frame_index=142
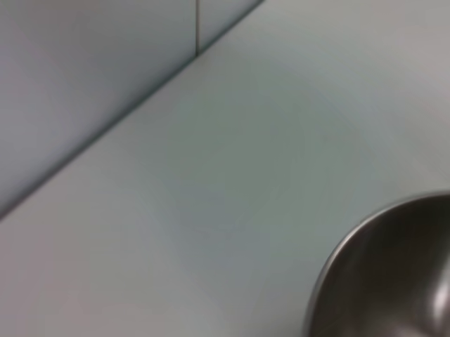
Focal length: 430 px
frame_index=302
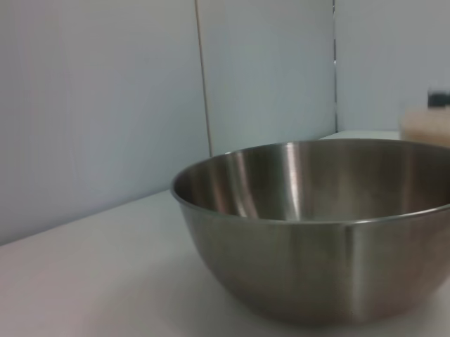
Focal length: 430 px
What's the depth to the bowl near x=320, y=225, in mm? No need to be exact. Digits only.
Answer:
214
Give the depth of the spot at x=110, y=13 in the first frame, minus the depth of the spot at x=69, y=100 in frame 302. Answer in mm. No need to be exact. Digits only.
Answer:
-187
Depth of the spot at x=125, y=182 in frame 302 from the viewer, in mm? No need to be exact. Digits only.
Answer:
599
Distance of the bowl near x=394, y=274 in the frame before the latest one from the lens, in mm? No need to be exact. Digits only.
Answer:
258
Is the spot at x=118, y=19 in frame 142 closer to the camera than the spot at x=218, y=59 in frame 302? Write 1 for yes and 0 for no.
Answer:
1
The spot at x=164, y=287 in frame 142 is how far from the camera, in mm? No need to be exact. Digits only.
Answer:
294
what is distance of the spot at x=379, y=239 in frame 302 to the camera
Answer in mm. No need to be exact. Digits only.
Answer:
216
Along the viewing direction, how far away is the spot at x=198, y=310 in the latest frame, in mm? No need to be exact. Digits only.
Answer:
311
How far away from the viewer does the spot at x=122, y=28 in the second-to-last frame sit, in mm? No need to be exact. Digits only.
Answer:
362
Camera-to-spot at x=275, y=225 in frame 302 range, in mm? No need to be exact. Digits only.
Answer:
221
